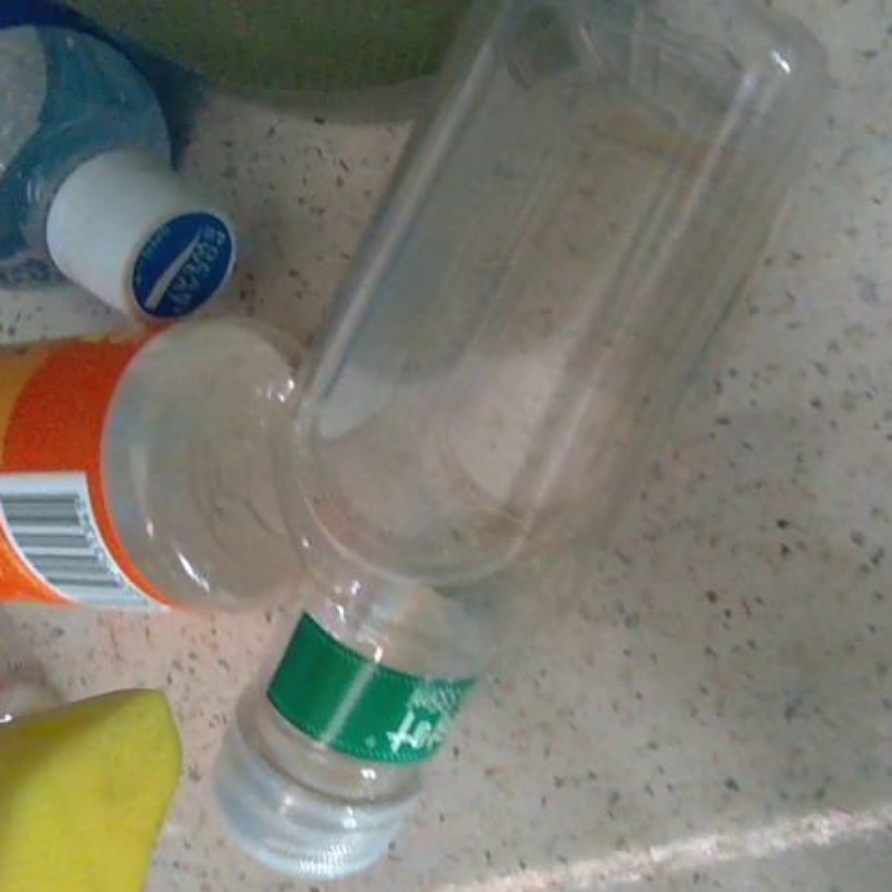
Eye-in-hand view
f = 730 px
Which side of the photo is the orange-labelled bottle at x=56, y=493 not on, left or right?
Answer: Right
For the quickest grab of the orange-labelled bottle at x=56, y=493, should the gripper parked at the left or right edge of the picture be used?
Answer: Left
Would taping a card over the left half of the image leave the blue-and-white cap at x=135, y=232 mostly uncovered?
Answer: No
